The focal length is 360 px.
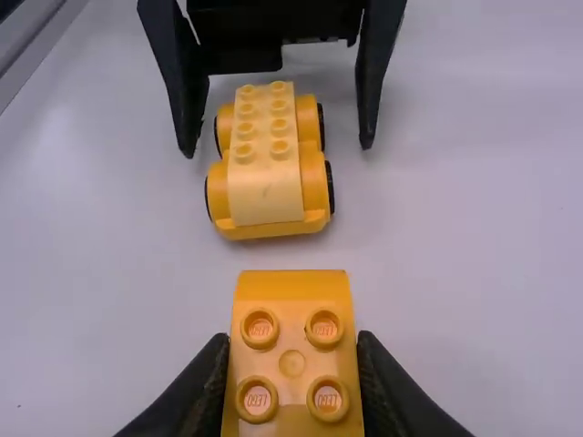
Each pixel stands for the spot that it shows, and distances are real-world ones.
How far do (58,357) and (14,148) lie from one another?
0.588 ft

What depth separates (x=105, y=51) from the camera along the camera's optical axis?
0.334 metres

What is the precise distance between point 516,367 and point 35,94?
38.3 cm

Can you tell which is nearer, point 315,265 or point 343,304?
point 343,304

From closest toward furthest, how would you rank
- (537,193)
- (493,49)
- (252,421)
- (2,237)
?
1. (252,421)
2. (537,193)
3. (2,237)
4. (493,49)

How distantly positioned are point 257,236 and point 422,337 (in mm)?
83

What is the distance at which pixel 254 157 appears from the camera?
0.520 feet

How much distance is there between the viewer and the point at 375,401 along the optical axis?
0.075m

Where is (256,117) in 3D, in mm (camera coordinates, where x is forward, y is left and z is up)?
(178, 18, 52)

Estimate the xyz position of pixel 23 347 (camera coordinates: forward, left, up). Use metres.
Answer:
(0.160, 0.122, -0.056)

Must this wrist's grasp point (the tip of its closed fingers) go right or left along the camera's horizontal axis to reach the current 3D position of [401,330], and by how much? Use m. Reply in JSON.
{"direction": "right", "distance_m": 0.044}

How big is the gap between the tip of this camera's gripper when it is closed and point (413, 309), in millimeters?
75

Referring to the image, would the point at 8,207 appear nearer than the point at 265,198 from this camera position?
No

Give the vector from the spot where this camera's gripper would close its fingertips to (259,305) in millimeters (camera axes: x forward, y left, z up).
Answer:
(1, 10, 13)

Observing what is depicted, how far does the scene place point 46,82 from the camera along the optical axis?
1.017ft

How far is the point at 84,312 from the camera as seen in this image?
16.7cm

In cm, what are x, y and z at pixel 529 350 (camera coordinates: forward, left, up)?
(13.5, -9.1, -4.9)

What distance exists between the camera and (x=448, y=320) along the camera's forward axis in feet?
0.480

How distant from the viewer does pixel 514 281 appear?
153 millimetres

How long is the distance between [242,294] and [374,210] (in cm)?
10.5

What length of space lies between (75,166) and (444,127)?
23.8 cm

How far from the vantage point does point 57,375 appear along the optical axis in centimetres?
15.1

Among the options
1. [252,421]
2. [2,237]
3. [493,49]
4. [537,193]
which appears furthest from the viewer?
[493,49]

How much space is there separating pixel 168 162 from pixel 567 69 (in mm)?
271

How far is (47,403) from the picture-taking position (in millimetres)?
144

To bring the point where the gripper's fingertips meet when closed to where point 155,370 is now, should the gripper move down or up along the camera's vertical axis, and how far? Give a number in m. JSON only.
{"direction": "down", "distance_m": 0.027}
